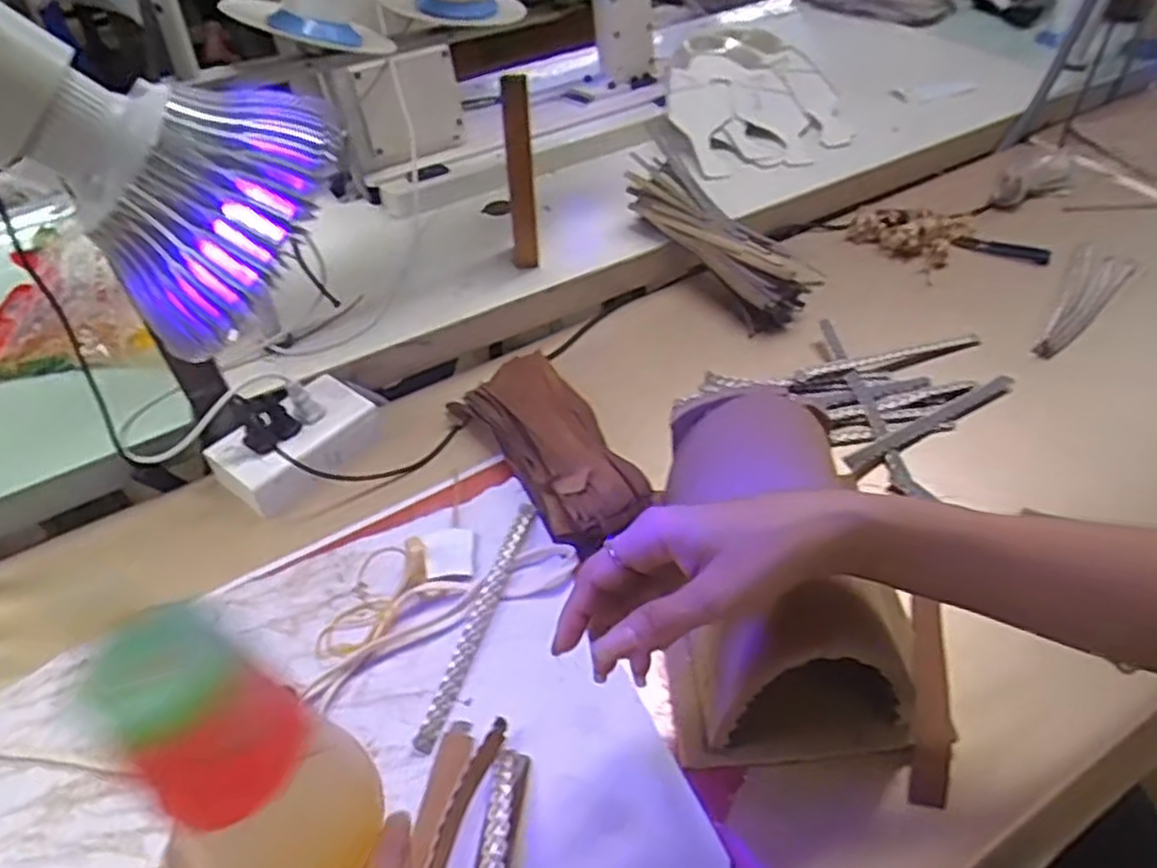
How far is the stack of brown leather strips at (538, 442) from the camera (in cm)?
60.5
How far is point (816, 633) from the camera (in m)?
0.422
